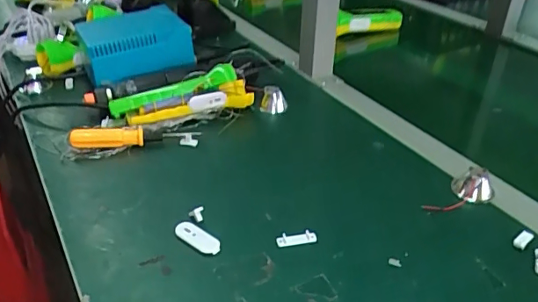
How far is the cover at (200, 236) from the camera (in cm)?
44.4
